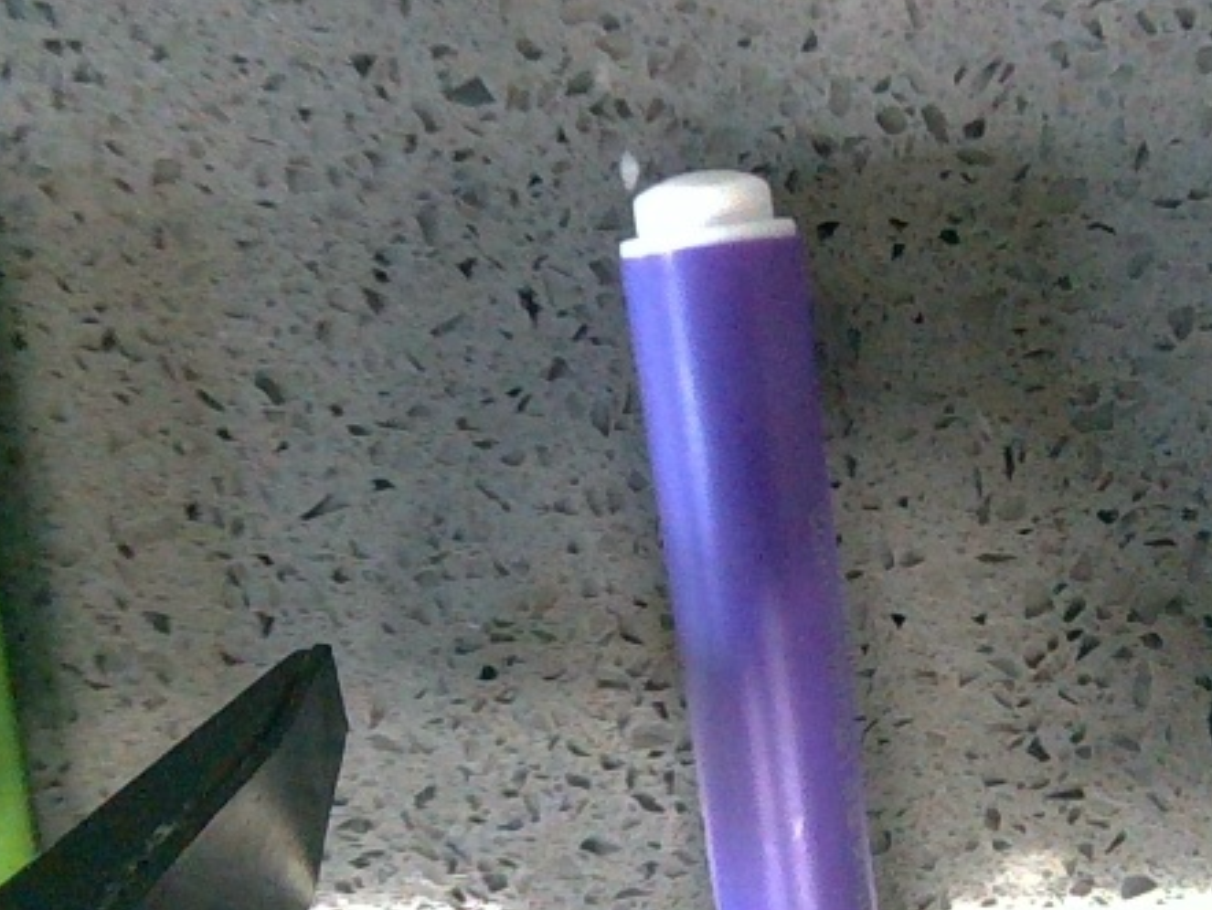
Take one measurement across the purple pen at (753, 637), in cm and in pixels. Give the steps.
Real span ≈ 1.5 cm
Edges: (682, 648), (845, 625)
Apparent span = √((845 - 682)² + (648 - 625)²) = 165 px
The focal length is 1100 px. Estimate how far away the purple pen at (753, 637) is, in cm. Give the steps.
Distance from the camera = focal length · real span / apparent span = 1100 · 1.5 / 165 = 10.0 cm
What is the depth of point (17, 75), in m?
0.105
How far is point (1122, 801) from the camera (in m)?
0.112
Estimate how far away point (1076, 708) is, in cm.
11.0
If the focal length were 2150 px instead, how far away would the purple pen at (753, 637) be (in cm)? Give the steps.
Distance from the camera = focal length · real span / apparent span = 2150 · 1.5 / 165 = 19.5 cm
